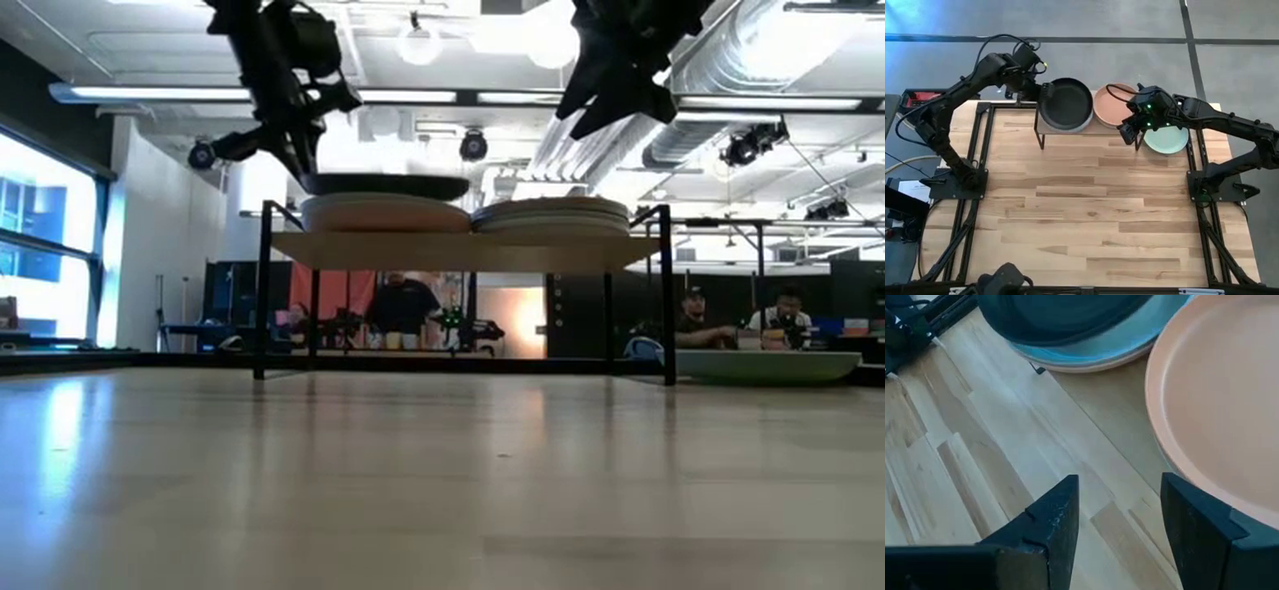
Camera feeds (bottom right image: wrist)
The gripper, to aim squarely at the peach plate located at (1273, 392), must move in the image up.
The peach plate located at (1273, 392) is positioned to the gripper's right.
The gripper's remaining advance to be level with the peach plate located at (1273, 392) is 9.6 centimeters.
